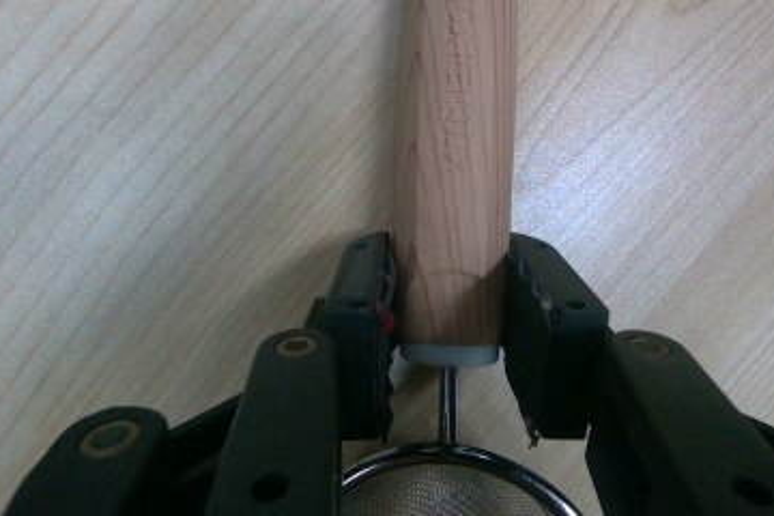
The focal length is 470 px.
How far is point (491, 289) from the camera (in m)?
0.082
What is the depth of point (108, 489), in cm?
5.0
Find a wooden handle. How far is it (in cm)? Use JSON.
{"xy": [461, 31], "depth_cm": 8.0}
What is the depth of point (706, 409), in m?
0.056
